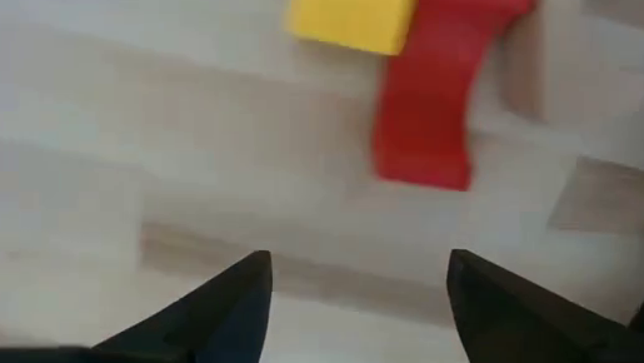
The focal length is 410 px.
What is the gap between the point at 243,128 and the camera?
14.7 centimetres

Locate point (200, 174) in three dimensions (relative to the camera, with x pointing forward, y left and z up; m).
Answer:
(0.154, 0.046, 0.002)

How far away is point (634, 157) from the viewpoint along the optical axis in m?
0.150

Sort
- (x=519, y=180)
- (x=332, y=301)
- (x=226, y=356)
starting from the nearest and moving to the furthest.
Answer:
(x=226, y=356) → (x=519, y=180) → (x=332, y=301)

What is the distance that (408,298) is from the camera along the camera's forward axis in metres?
0.174

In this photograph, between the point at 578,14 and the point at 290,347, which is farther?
the point at 290,347

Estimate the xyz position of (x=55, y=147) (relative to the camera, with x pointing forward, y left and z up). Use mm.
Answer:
(150, 99, 13)

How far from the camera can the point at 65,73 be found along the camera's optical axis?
140 mm

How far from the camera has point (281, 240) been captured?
6.46 inches

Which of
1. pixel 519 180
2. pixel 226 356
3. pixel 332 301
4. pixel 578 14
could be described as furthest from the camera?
pixel 332 301

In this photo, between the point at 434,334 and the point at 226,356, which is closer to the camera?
the point at 226,356

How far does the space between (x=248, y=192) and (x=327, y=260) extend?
44 millimetres

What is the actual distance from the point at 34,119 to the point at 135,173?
3.9 cm

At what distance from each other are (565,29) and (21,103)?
0.189 meters

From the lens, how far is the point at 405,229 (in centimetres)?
16.2

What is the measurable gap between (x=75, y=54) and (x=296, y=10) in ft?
0.273

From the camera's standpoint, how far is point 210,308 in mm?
70

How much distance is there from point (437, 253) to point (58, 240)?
15.6 centimetres

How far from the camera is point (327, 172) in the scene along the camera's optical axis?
0.502 feet

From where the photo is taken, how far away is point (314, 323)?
180 mm

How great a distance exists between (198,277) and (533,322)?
0.451 feet

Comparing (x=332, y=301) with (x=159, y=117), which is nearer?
(x=159, y=117)

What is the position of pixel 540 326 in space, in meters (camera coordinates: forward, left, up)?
(0.065, -0.036, -0.024)
